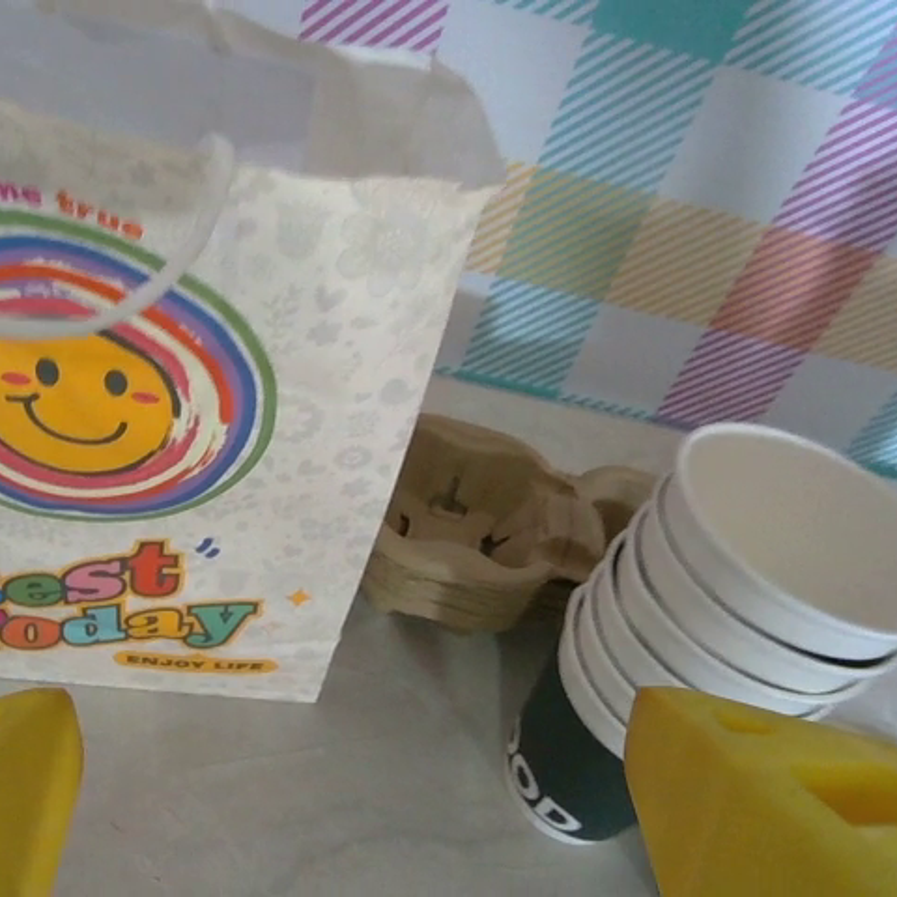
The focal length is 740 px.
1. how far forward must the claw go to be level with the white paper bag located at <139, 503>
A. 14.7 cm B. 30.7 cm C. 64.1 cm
A
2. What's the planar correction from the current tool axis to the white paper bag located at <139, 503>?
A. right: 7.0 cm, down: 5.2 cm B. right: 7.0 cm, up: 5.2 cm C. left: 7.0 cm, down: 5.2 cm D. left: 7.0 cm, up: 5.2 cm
C
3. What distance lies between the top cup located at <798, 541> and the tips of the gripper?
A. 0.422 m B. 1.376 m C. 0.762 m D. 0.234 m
D
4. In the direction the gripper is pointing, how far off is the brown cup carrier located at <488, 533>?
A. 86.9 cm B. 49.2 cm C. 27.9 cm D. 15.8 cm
C
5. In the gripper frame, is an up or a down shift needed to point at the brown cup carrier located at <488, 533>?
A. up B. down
B
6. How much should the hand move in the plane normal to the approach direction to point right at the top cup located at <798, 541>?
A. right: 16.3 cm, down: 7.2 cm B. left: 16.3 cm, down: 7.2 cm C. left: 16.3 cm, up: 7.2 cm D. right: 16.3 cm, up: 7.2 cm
A
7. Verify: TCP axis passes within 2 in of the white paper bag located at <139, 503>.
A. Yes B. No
B
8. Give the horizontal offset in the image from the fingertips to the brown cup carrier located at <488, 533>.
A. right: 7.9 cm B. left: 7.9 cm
A
